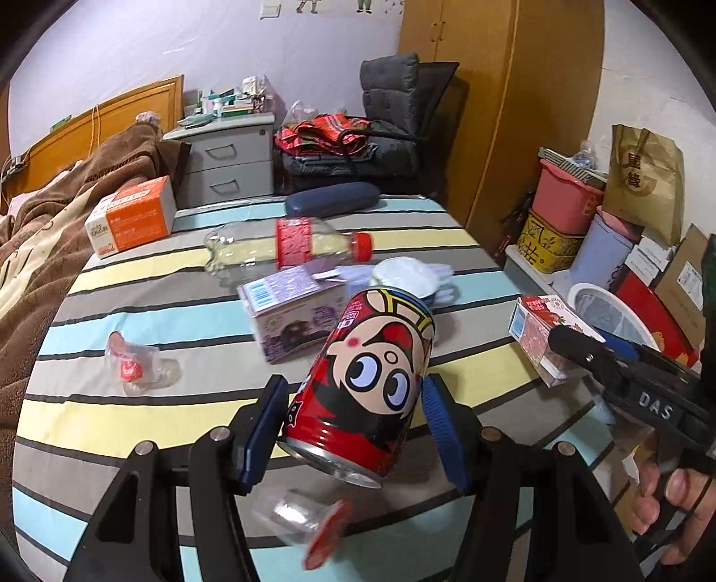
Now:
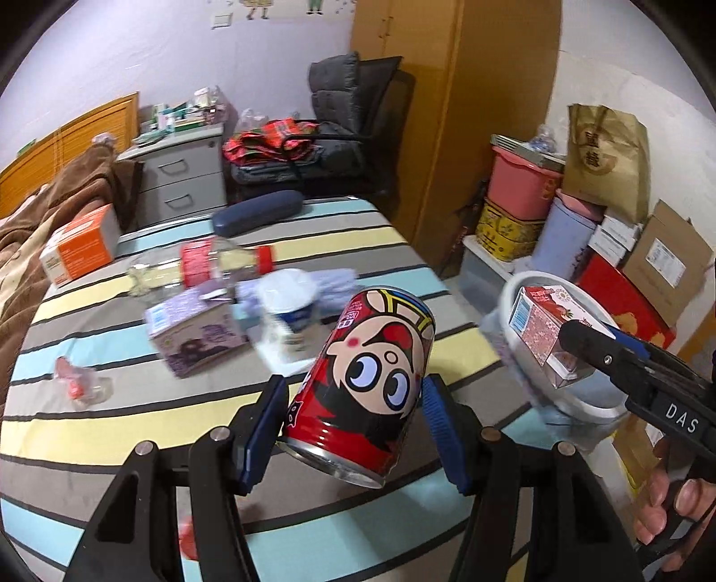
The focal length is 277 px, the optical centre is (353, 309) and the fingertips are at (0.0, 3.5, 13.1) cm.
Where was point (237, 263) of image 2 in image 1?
[330, 248]
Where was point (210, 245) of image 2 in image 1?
[307, 224]
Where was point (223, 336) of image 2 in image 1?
[331, 320]
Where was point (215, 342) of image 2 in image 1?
[320, 326]
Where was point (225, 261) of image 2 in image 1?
[316, 244]
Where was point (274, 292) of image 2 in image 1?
[397, 279]
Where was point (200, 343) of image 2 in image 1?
[305, 326]
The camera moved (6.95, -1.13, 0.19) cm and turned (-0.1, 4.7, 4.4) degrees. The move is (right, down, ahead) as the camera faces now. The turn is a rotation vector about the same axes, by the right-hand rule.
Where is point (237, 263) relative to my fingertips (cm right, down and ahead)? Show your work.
Same point in image 1: (330, 248)
Lens distortion: too large to triangulate
Estimated depth: about 24.3 cm
Right of the camera: about -11.0 cm
Down from the camera: about -4.3 cm
From the fingertips = (right, down, depth) - fingertips = (-11.0, -4.3, 24.3) - (0.0, 3.5, 13.1) = (-11.0, -7.8, 11.2) cm
Would the fingertips close on that exact spot? no
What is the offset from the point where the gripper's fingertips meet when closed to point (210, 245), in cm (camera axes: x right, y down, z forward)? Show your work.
Same point in image 1: (307, 224)
Lens distortion: too large to triangulate
Estimated depth: about 22.9 cm
Right of the camera: about -13.4 cm
Down from the camera: about -6.0 cm
From the fingertips = (right, down, depth) - fingertips = (-13.4, -6.0, 22.9) - (0.0, 3.5, 13.1) = (-13.4, -9.5, 9.8) cm
Would the fingertips close on that exact spot? no
